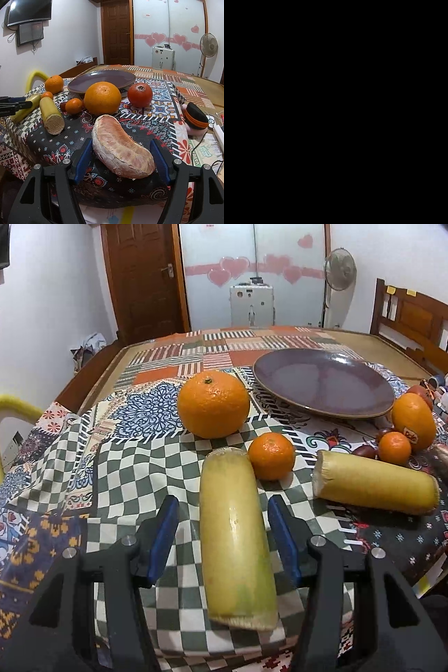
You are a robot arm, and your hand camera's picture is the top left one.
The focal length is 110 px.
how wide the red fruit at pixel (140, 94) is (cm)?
About 4.7 centimeters.
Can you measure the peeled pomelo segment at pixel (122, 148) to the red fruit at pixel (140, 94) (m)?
About 0.112 meters.
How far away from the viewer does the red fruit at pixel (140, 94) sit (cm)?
About 18.1 centimeters.
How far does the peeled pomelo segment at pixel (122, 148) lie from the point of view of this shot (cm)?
About 9.4 centimeters.
